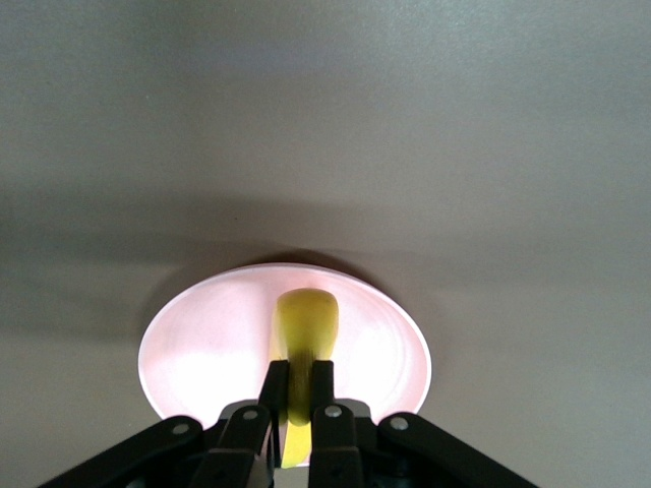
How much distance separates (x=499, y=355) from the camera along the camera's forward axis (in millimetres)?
286

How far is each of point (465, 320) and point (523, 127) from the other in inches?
5.15

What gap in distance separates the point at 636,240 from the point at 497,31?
15.8 centimetres

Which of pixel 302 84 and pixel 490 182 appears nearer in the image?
pixel 302 84

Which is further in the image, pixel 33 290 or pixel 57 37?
pixel 33 290

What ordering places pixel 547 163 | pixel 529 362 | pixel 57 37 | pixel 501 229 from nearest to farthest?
1. pixel 57 37
2. pixel 547 163
3. pixel 501 229
4. pixel 529 362

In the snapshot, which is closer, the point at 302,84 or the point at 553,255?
the point at 302,84

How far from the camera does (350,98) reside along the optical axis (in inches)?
7.75

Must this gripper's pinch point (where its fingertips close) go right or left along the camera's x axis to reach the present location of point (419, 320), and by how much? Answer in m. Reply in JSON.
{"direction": "right", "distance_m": 0.073}

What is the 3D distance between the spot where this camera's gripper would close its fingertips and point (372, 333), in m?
0.10

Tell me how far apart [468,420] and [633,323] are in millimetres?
142

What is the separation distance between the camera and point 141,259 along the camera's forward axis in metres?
0.24

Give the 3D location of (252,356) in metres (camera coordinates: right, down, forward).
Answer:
(-0.052, 0.077, 0.272)

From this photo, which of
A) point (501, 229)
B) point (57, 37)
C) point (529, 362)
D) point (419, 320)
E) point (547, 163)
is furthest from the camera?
point (529, 362)

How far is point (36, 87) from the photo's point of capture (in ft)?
0.63

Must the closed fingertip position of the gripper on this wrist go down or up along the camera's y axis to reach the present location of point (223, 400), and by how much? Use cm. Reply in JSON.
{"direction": "down", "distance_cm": 5.6}

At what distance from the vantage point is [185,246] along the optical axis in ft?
0.78

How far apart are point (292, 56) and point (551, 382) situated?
11.68 inches

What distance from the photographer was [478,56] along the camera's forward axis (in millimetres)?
188

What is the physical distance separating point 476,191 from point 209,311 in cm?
17.7

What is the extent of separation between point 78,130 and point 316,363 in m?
0.17

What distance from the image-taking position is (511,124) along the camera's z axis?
204mm

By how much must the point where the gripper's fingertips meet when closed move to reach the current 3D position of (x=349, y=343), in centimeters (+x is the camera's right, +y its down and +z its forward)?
(2.5, 0.6, 10.3)

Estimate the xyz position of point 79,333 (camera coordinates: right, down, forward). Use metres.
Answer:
(-0.172, 0.061, 0.271)

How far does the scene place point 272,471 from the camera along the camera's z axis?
121 millimetres

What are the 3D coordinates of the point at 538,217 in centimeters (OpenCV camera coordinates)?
(12.4, -1.7, 23.1)

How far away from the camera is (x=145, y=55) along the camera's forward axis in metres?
0.19
